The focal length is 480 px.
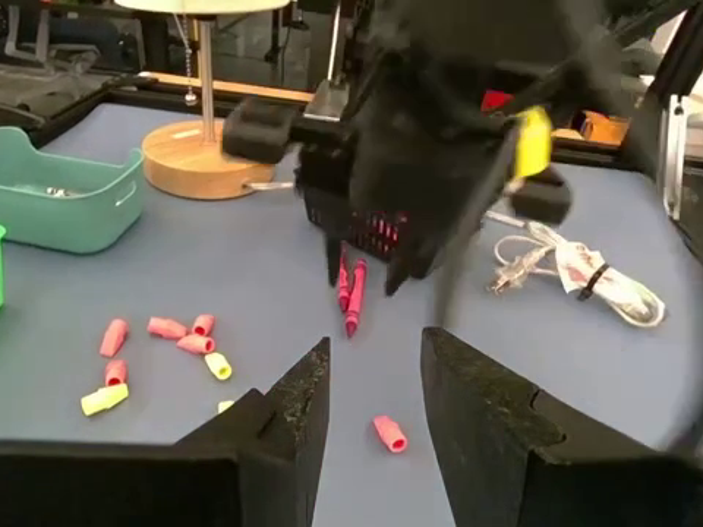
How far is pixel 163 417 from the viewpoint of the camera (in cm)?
26.4

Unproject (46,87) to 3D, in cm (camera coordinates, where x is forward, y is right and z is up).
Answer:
(281.1, -189.5, 109.6)

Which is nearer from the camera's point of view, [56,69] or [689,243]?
[689,243]

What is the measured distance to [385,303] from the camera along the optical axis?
0.37 metres

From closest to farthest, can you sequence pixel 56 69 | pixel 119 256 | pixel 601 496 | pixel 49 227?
pixel 601 496 → pixel 49 227 → pixel 119 256 → pixel 56 69

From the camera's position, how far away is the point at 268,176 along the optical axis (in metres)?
0.51

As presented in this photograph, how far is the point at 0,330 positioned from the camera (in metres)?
0.30

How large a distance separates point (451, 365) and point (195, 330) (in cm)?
26.1

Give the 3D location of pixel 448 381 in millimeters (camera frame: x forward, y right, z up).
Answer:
(83, 17, -21)

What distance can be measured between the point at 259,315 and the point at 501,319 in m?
0.19

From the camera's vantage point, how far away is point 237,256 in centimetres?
39.7

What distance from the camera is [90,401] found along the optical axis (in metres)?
0.26

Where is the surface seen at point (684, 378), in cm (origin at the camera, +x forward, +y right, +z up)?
(35.2, 23.8, -8.3)

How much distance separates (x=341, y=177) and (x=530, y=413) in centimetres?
19.3

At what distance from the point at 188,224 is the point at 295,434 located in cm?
39.7

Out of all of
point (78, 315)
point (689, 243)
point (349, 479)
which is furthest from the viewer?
point (689, 243)

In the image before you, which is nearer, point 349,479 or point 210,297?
point 349,479

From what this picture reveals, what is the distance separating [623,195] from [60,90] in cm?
314.4

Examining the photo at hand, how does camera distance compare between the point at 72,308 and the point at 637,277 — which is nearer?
the point at 72,308

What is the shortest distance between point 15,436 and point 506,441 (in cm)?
27.6

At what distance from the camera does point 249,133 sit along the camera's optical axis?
0.23 m

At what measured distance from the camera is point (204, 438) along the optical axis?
0.192 feet

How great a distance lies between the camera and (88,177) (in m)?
0.43
